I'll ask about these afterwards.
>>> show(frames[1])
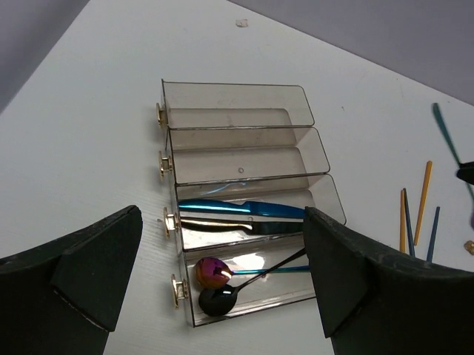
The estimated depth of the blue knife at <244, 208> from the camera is 42.5cm.
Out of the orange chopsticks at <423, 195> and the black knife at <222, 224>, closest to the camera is the black knife.
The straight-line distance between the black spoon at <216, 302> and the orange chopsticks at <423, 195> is 42.8cm.
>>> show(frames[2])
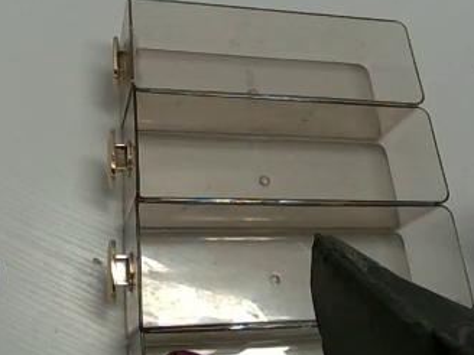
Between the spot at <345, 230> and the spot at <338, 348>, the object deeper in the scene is the spot at <345, 230>.
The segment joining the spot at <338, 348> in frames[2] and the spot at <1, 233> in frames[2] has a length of 30.8cm.
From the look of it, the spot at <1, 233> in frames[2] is 37.3cm from the camera.
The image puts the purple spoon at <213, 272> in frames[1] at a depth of 35.3cm.
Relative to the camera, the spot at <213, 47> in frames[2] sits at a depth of 47.4cm.
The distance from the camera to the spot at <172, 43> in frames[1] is 51.9cm.
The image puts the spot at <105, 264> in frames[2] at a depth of 38.7cm.
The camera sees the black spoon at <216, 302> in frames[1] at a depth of 34.4cm.
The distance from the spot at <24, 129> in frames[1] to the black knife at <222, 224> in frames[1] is 30.2cm.
